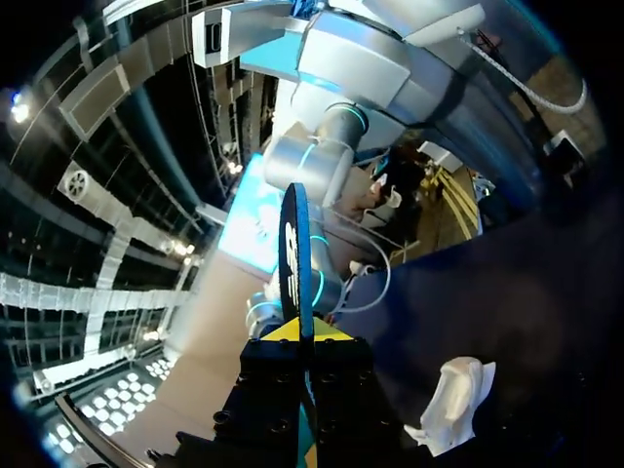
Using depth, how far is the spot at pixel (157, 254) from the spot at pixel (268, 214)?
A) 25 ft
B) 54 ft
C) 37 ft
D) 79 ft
A)
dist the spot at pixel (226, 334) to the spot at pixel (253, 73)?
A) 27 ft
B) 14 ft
A)
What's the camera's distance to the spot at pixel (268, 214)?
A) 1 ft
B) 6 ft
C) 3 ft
B)
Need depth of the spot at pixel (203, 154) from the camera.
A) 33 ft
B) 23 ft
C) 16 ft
B)
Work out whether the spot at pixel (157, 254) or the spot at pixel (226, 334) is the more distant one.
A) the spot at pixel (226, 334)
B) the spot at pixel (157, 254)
B)
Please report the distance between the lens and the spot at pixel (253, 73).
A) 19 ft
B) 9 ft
A)
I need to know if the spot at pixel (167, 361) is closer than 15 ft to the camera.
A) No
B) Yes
A)
